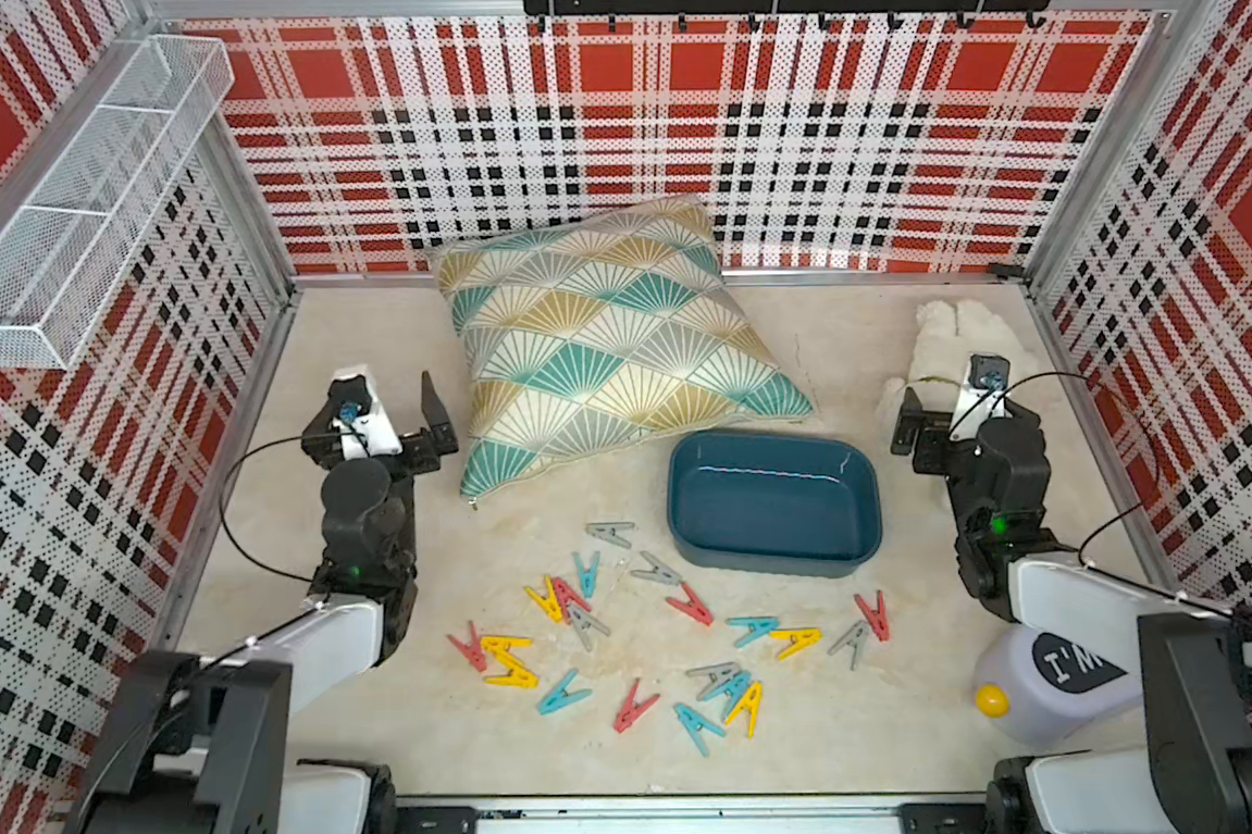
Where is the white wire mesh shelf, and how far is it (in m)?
(86, 220), 0.766 m
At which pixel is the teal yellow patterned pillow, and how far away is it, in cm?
(595, 334), 95.9 cm
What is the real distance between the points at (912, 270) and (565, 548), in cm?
72.1
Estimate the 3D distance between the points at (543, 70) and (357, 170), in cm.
32.0
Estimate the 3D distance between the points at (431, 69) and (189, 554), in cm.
68.6
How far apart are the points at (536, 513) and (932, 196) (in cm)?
74.4
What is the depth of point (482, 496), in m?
0.92
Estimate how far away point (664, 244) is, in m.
1.06
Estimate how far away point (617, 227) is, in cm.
110.6
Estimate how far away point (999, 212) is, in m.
1.20
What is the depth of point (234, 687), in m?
0.46
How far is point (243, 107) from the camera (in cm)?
105.2
